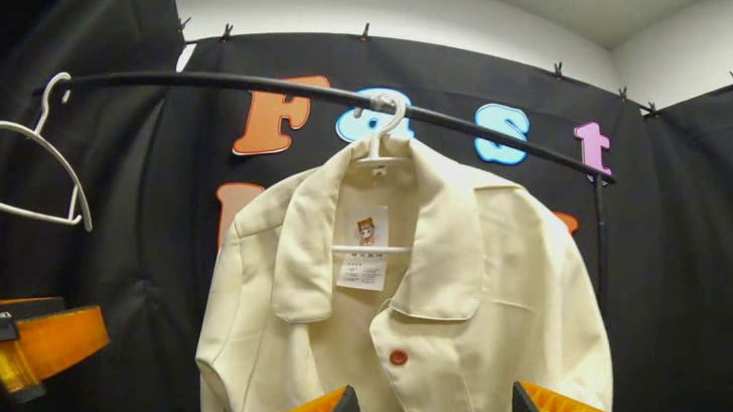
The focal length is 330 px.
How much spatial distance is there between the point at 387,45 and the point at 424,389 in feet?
4.05

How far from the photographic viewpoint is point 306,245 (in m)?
0.31

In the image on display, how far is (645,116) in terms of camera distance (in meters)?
1.14

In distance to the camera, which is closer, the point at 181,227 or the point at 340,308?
the point at 340,308

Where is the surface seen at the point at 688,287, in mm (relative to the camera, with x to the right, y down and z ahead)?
(1263, 340, 762)

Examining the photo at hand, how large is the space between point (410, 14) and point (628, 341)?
2.29 m

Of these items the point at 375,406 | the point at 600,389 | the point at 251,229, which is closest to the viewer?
the point at 600,389

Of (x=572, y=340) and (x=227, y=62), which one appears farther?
(x=227, y=62)

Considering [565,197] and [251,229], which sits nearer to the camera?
[251,229]

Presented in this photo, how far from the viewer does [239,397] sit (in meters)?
0.28

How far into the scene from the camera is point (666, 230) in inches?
37.83

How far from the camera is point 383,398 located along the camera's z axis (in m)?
0.29

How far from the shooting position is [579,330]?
0.695 feet

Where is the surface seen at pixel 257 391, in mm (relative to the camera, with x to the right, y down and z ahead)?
(-134, 224, 290)

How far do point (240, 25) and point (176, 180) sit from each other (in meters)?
0.98

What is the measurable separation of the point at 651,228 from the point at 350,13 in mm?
2015

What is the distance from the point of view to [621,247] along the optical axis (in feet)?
3.15

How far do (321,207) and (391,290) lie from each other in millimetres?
119

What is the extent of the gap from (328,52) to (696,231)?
166.9cm

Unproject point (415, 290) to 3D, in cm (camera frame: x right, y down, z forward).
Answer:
(4.0, 8.1, 26.2)

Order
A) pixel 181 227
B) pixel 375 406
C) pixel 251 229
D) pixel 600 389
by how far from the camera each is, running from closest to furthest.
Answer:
1. pixel 600 389
2. pixel 375 406
3. pixel 251 229
4. pixel 181 227

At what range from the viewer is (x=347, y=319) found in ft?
1.11

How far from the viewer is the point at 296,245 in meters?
0.31
